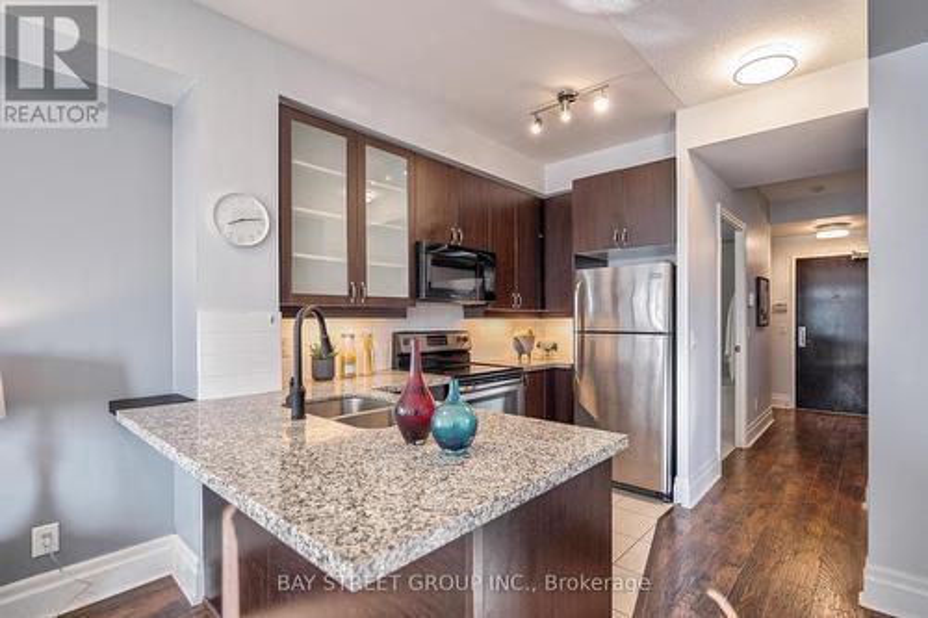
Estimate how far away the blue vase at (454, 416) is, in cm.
115.3
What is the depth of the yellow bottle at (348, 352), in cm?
294.4
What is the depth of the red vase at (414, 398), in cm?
124.6
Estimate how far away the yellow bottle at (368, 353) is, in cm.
307.4
